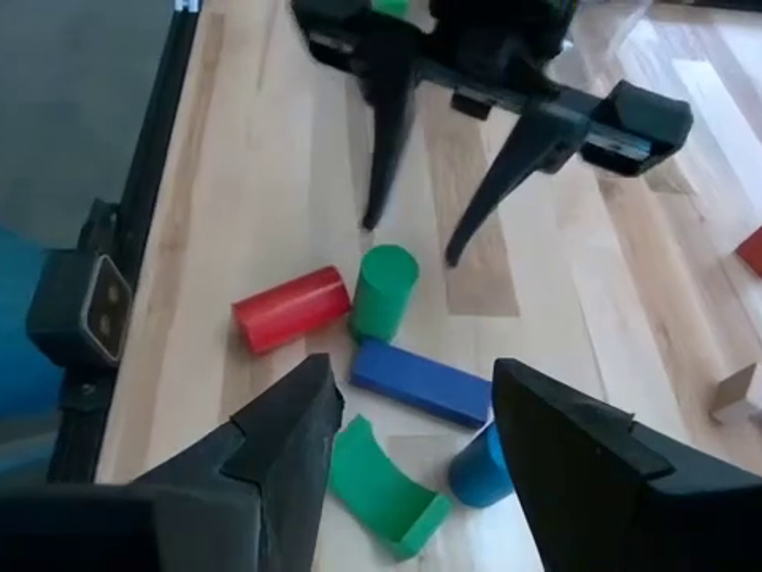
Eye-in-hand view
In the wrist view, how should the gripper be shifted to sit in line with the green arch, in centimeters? 0 cm left / 12 cm down
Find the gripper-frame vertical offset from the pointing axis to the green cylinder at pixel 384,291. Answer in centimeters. 3 cm down
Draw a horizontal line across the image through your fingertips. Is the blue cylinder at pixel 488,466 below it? yes
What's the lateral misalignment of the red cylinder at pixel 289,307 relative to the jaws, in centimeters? 5 cm left
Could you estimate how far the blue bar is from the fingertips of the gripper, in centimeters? ~17 cm
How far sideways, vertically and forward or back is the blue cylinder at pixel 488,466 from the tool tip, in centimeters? 4 cm right / 9 cm down / 8 cm forward
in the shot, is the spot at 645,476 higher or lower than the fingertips lower
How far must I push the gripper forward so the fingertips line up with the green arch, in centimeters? ~10 cm
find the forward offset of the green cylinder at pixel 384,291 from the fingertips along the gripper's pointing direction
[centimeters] ~14 cm
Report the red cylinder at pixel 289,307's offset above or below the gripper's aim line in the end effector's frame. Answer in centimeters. 5 cm down
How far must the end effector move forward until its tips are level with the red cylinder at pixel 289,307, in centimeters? ~16 cm
